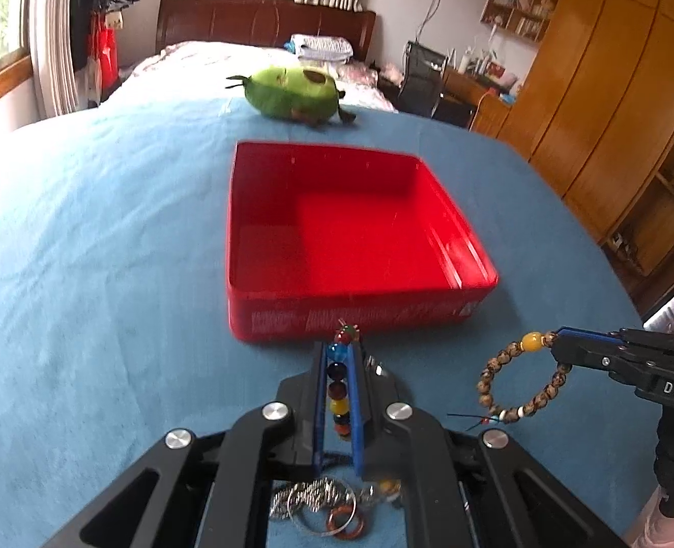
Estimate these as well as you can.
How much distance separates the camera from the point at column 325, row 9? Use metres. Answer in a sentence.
Seen from the camera, the point at column 325, row 9 lies at a depth of 1.911 m.
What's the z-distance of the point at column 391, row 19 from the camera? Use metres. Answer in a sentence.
The z-distance from the camera to the point at column 391, row 19 is 2.113 m.
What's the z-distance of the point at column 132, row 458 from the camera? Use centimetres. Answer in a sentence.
Along the camera's viewing axis, the point at column 132, row 458 is 16.6 cm out.
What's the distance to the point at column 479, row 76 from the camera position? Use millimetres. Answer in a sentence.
The depth of the point at column 479, row 76 is 2320 mm.
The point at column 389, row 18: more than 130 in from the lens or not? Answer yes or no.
No.
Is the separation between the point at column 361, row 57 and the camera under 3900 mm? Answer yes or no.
Yes.
